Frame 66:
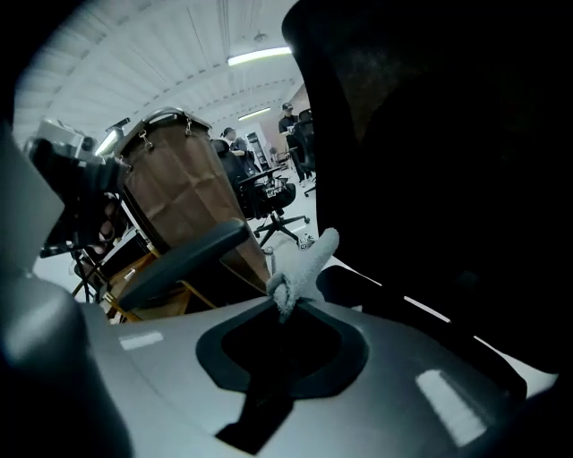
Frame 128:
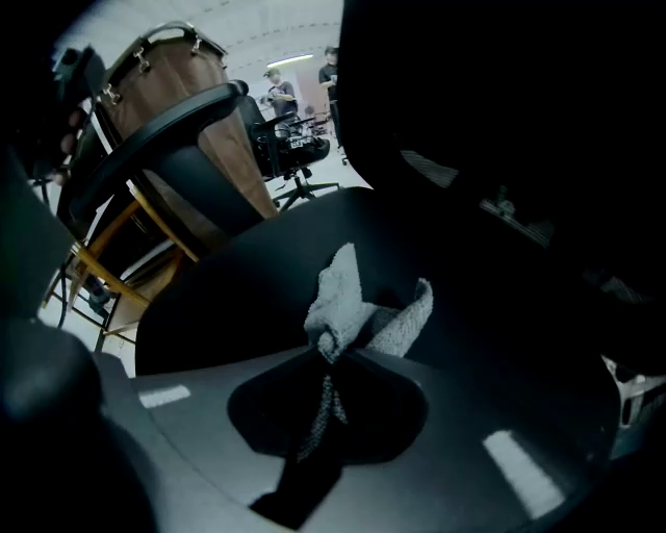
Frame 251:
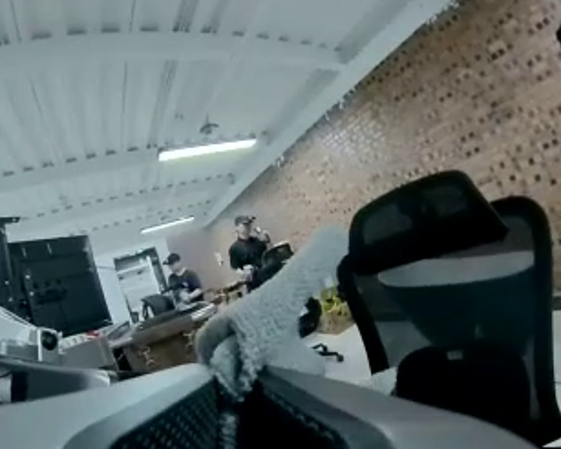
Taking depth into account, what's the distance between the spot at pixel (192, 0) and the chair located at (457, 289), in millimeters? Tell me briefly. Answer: Best guess: 2124 mm.
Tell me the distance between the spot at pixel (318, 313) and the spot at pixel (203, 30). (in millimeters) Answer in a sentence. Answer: I'd say 2634 mm.
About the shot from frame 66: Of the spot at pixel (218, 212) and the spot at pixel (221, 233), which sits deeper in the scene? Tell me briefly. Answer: the spot at pixel (218, 212)
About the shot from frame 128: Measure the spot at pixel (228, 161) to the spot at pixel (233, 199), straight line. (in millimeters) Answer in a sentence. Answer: That's roughly 345 mm.
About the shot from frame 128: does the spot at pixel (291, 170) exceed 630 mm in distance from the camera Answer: Yes.
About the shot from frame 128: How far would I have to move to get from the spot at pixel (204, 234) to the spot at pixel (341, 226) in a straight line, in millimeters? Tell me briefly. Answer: Around 561 mm, point to point.
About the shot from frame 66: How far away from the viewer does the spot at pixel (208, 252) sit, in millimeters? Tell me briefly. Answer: Roughly 171 mm.
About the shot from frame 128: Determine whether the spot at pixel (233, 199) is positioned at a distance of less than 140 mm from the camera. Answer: No.
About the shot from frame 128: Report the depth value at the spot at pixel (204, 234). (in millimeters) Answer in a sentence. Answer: The depth is 476 mm.
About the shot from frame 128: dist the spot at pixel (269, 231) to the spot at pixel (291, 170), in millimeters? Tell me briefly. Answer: Roughly 954 mm.
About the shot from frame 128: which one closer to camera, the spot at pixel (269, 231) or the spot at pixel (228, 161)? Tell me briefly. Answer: Closer: the spot at pixel (269, 231)
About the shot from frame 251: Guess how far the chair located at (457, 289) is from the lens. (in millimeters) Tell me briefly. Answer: Looks like 559 mm.
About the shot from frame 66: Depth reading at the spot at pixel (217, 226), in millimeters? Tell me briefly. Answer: 200 mm.
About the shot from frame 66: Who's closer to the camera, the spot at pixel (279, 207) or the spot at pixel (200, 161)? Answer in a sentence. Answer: The spot at pixel (200, 161) sits closer.
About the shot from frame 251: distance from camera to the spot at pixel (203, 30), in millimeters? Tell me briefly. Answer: Close to 1796 mm.
